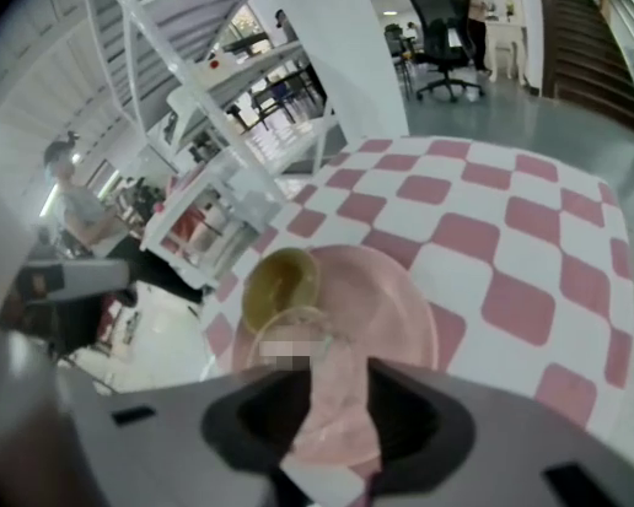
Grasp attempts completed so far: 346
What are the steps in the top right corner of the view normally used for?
Walking between floors
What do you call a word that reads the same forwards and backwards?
A word that reads the same in both directions is called a palindrome.
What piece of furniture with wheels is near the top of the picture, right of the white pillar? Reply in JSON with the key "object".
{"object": "office chair"}
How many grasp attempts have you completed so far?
I have completed 346 grasp attempts so far.
What depth would a depth sensor at the camera report for the yellow bowl at (280, 284)? Report lengths in millimeters.
268 mm.
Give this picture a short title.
Gripper Over a Checkered Tabletop
